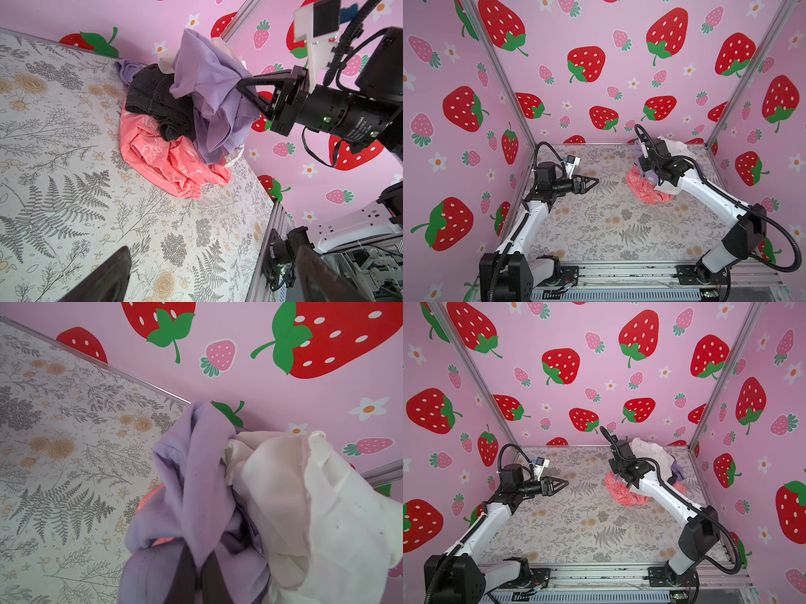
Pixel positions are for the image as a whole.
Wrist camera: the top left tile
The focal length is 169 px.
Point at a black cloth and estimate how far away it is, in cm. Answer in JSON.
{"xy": [158, 96], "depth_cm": 39.1}
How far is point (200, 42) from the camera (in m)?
0.257
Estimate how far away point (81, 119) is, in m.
0.333
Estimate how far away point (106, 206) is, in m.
0.291
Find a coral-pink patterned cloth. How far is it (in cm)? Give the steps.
Position in the image: (163, 157)
Edge pixels: (154, 184), (181, 136)
Size in the image = √((181 - 154)² + (184 - 136)²) = 55 px
True size ≈ 12.1 cm
Distance from the camera = focal length × true size / size in the image = 169 × 12.1 / 55 = 37.2 cm
